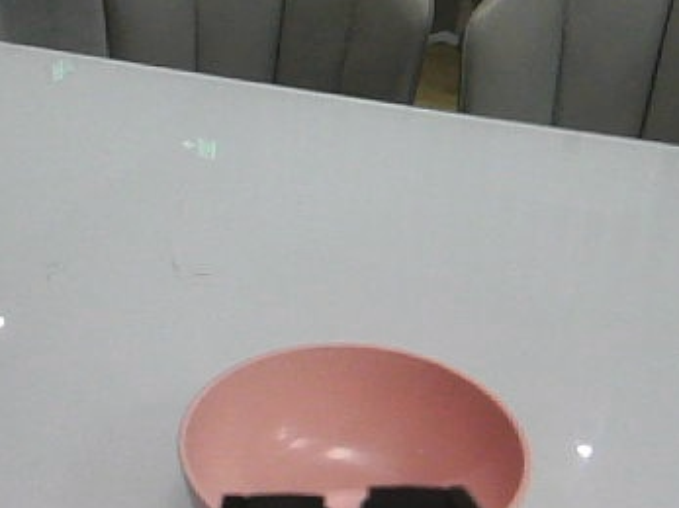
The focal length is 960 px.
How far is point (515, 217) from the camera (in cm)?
70.7
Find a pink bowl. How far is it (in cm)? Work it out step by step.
Location: (335, 421)
Opposite edges: (187, 475), (511, 417)
Span in pixels = sqrt((511 - 187)**2 + (475 - 417)**2) = 329 px
True span ~ 13.2 cm
Depth = focal length * true span / span in pixels = 960 * 13.2 / 329 = 38.5 cm
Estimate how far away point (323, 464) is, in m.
0.420
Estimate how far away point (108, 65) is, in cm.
97.8
